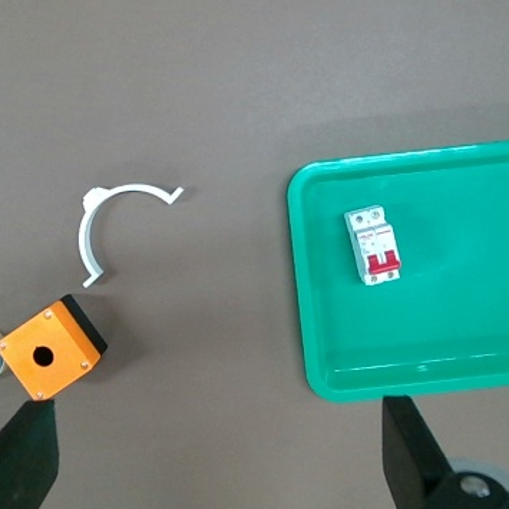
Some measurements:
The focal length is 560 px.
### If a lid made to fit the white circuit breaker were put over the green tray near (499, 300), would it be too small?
yes

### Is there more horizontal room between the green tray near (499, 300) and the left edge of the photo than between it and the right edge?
yes

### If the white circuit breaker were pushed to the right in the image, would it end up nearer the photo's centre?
no

